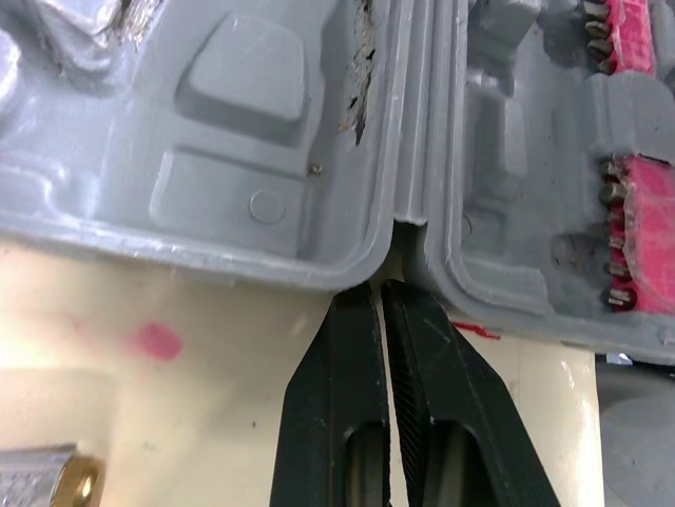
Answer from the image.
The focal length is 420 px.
In this photo, of the spot at (x=558, y=100) and the spot at (x=481, y=302), the more distant one is the spot at (x=558, y=100).
Measured in 3D, the distance from the spot at (x=438, y=166) to the spot at (x=424, y=147) is 5 mm.
The direct distance between the spot at (x=558, y=100) and the spot at (x=481, y=302) works out to 80 mm.
Along the camera's viewing axis, the spot at (x=324, y=372) is 67 mm out.
As the crow flies, the spot at (x=366, y=297) to the spot at (x=324, y=372) is 19 mm.
